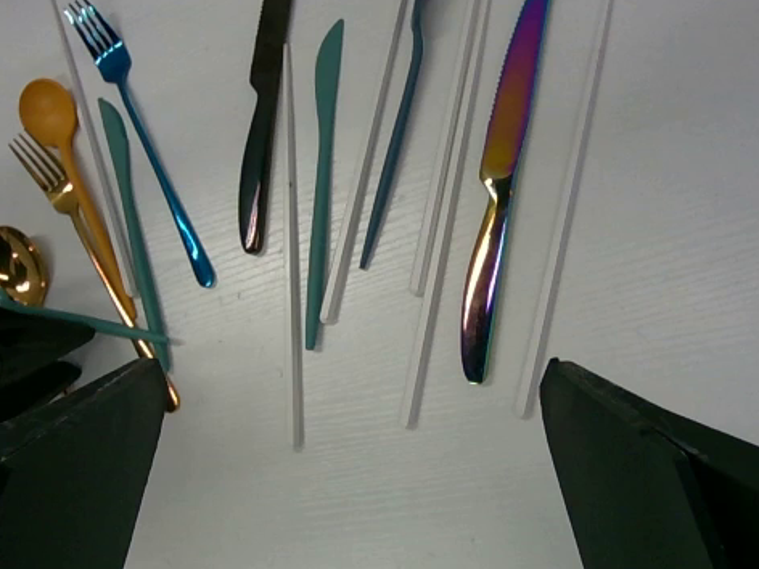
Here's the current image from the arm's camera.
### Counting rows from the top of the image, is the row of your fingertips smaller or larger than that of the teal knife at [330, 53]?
larger

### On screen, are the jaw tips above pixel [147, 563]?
yes

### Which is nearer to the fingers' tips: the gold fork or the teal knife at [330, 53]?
teal knife

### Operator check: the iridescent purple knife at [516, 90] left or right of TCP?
right

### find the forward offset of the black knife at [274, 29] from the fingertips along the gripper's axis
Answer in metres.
0.274

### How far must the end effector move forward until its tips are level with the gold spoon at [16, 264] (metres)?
0.192

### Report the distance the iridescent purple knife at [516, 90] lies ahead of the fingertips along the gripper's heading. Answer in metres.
0.200

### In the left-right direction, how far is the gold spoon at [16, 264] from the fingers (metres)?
0.214 to the left

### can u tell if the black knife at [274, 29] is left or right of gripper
left

